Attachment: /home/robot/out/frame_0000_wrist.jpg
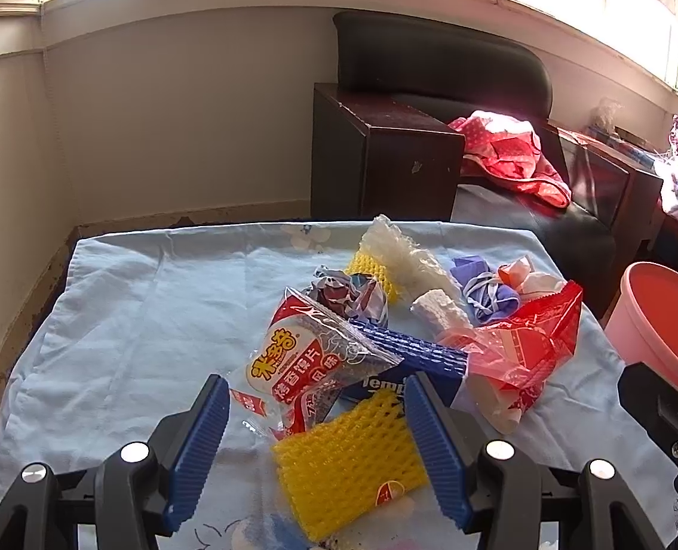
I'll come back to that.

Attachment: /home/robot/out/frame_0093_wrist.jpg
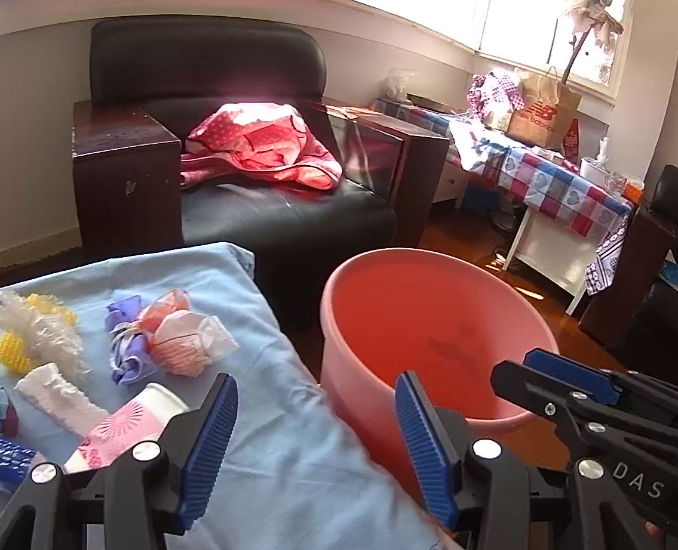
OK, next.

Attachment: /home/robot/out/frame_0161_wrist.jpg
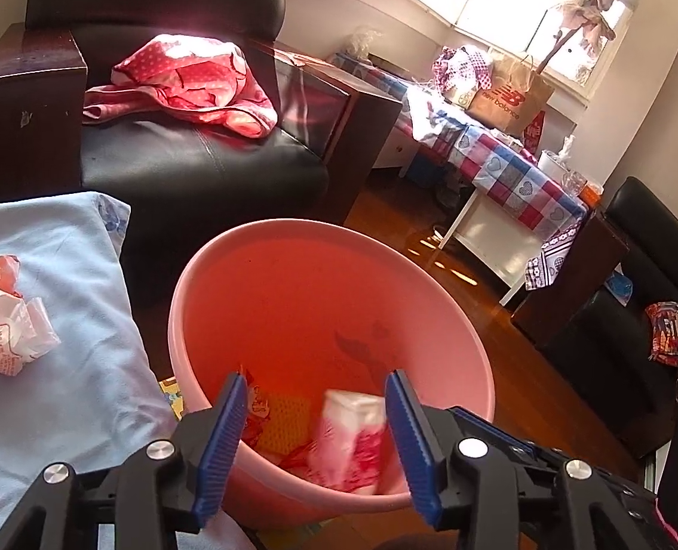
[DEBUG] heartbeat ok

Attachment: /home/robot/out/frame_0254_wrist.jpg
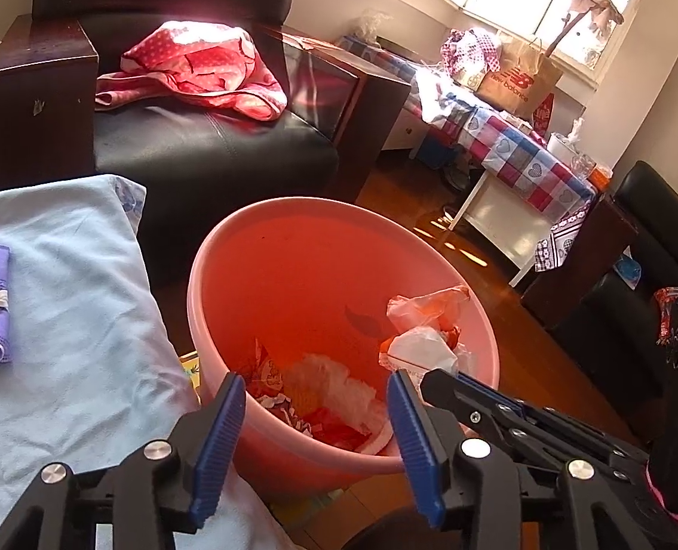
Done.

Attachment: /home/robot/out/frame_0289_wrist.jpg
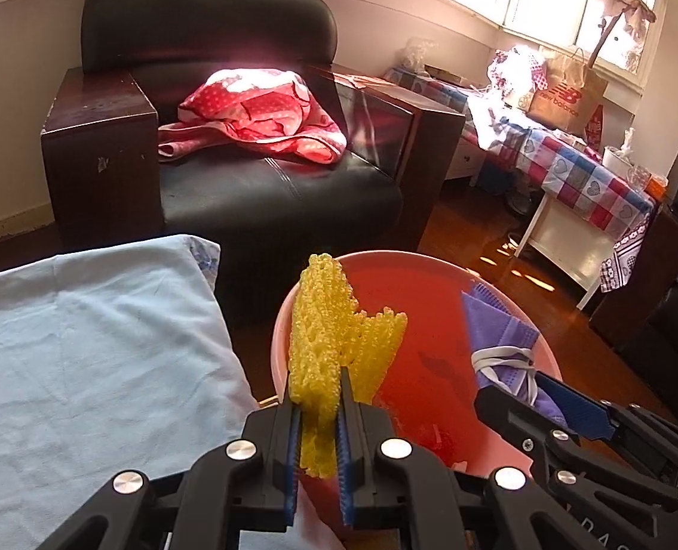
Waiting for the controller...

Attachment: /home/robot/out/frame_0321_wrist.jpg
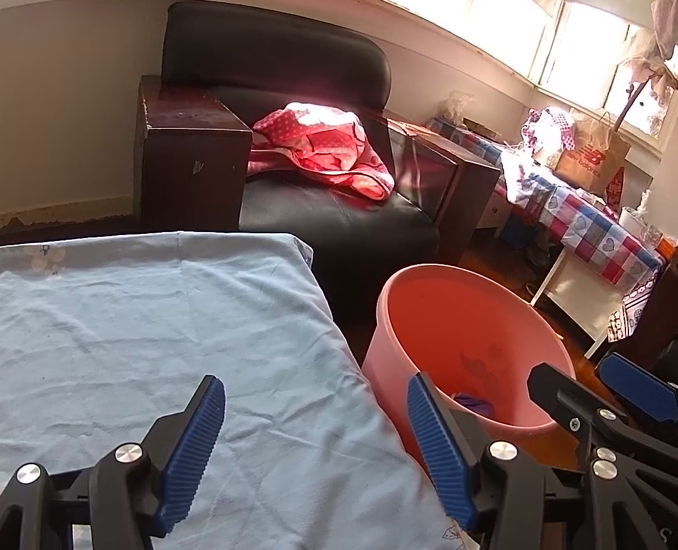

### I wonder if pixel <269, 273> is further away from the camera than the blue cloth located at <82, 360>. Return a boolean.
true

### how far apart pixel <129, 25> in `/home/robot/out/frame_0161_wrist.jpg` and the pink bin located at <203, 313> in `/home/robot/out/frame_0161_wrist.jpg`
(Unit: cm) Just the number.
92.0

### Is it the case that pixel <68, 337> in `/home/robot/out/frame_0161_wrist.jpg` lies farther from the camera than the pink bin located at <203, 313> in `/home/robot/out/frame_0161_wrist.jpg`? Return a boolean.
false

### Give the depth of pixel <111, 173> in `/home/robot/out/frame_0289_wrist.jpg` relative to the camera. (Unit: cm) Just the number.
45.0

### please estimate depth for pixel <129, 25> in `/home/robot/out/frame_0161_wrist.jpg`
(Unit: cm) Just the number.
67.1

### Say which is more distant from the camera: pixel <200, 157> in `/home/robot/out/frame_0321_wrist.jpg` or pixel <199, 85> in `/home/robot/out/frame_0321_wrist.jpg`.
pixel <199, 85> in `/home/robot/out/frame_0321_wrist.jpg`

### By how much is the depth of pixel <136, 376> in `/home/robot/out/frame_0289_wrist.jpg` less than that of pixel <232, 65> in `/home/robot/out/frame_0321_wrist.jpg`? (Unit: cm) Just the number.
69.5

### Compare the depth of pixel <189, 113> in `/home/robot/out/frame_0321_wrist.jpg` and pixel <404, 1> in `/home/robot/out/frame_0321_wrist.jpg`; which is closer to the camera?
pixel <189, 113> in `/home/robot/out/frame_0321_wrist.jpg`

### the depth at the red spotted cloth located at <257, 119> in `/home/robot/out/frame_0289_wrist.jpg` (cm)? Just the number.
82.1

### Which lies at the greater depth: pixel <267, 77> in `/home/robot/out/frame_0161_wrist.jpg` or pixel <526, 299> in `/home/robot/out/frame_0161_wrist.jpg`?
pixel <526, 299> in `/home/robot/out/frame_0161_wrist.jpg`

